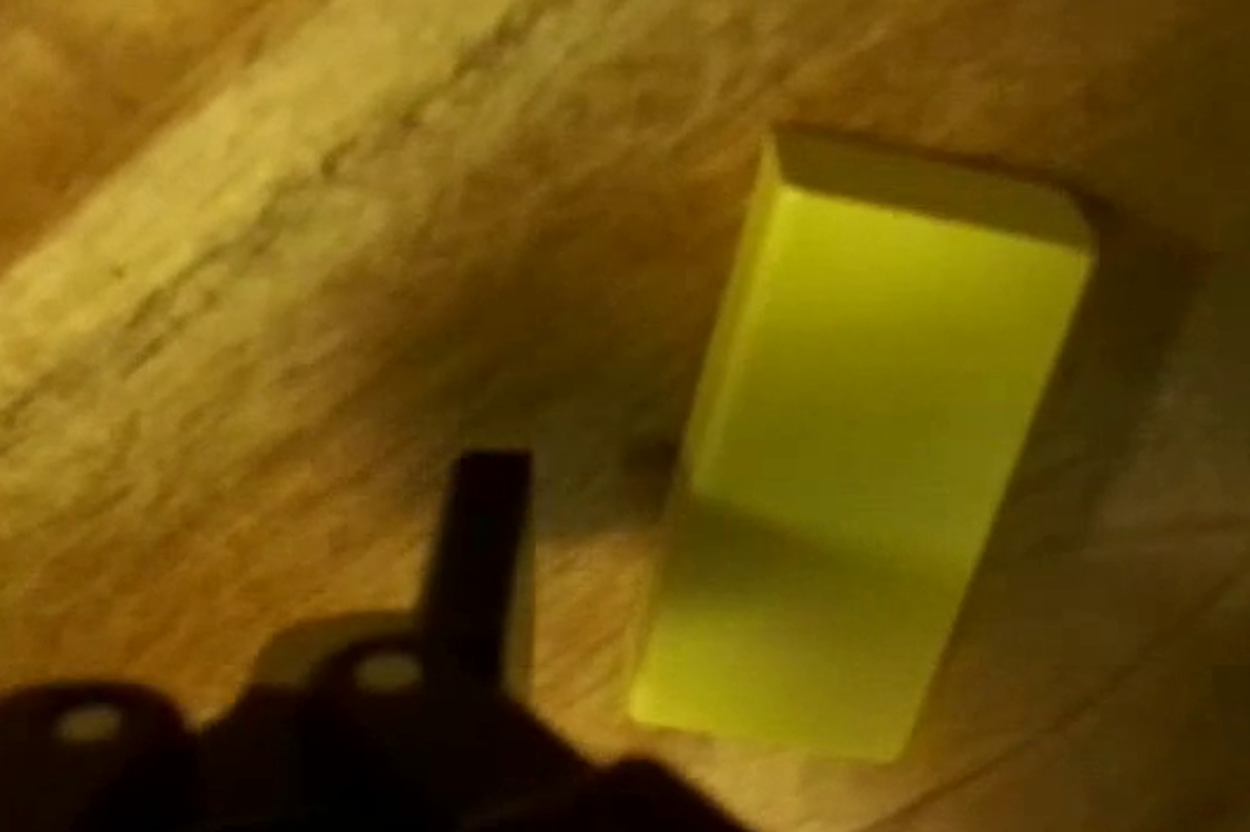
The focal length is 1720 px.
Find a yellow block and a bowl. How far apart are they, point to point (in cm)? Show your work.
Yellow block: at (868, 438), depth ≈ 15.7 cm
Bowl: at (45, 88), depth ≈ 15.1 cm
Difference across the image ≈ 7.9 cm
Depth difference = 15.7 − 15.1 = 0.6 cm
Straight-line distance = √(difference across the image² + depth difference²) = √(7.9² + 0.6²) = 7.9 cm
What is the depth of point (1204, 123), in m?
0.16
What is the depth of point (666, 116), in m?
0.16
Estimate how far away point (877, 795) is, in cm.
19.0
